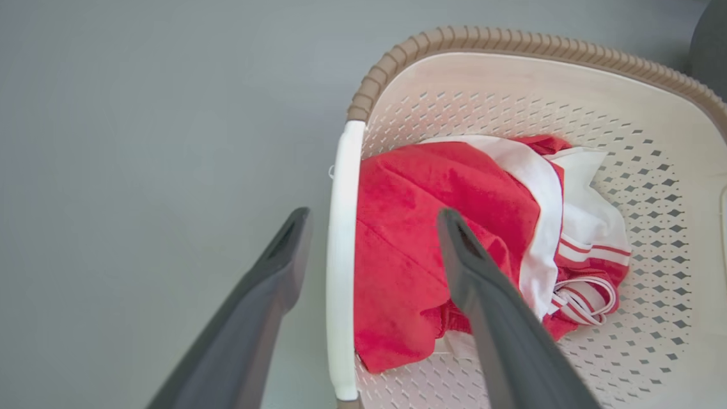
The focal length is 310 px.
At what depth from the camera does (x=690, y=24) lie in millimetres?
316

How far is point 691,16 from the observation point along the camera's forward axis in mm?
316

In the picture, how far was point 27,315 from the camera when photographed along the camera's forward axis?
0.211 metres

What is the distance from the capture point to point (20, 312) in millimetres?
211

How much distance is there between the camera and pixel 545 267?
0.665 feet
